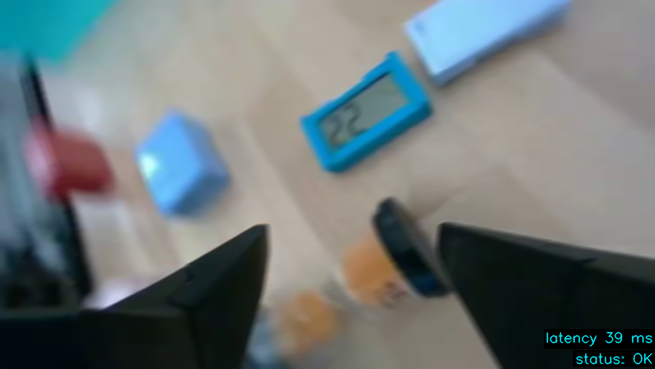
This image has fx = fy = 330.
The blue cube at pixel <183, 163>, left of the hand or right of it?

Left

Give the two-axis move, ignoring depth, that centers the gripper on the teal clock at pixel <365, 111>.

Right 0.4 inches, up 1.2 inches

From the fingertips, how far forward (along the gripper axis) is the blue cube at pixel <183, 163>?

3.9 inches

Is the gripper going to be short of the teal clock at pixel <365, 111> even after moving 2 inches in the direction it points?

Yes

